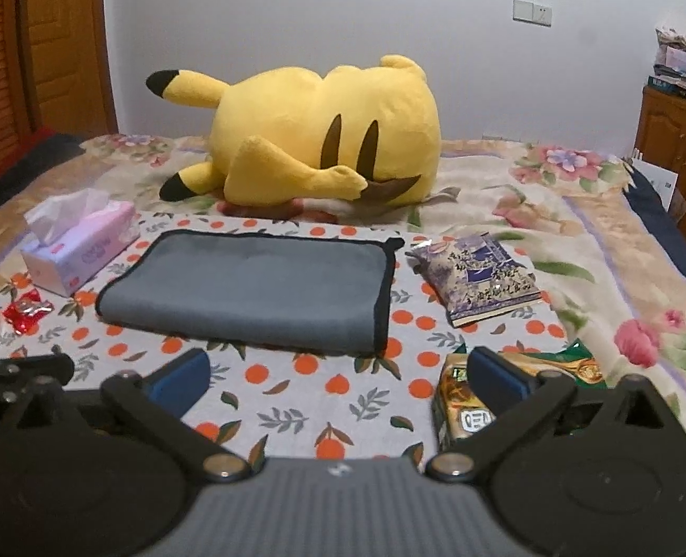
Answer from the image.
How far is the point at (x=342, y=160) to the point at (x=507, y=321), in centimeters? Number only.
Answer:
34.0
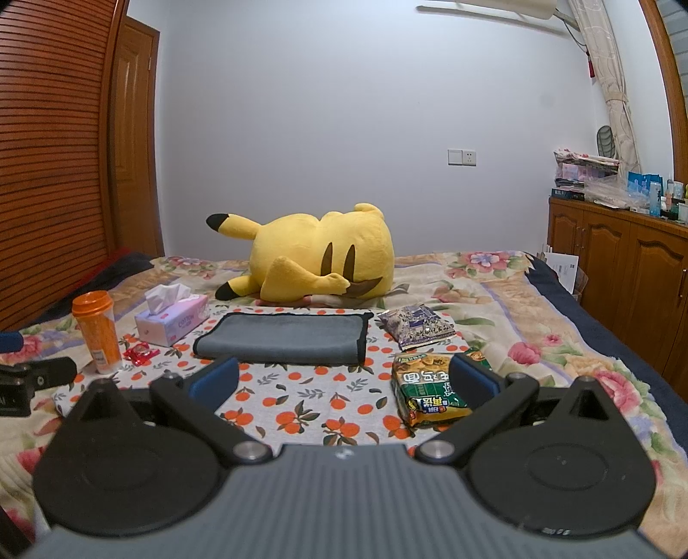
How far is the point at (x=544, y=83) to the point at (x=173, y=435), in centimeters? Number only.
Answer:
228.9
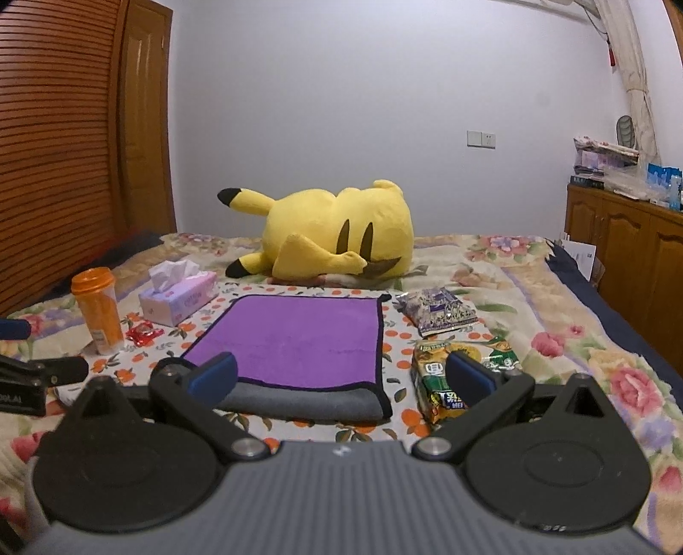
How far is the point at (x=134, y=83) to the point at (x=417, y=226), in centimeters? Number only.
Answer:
198.4
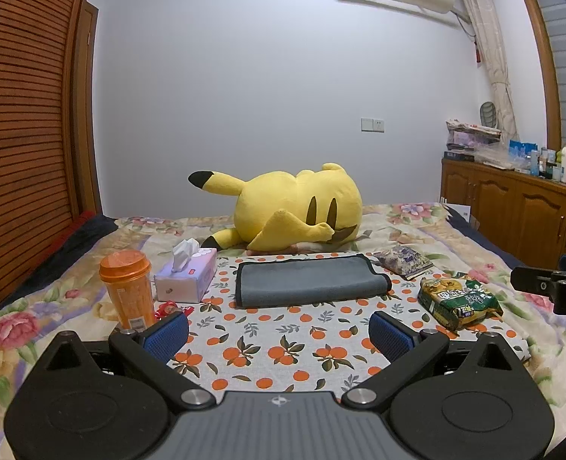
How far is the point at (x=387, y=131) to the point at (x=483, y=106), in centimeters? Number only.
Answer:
94.9
